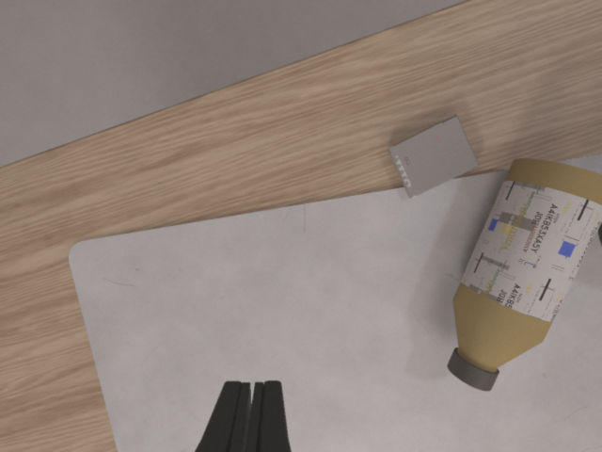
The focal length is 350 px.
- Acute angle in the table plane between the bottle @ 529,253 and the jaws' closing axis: 71°
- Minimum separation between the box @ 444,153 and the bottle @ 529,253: 1.8 cm
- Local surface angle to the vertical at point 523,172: 18°
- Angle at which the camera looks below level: 81°
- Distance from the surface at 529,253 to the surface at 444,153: 8.5 cm
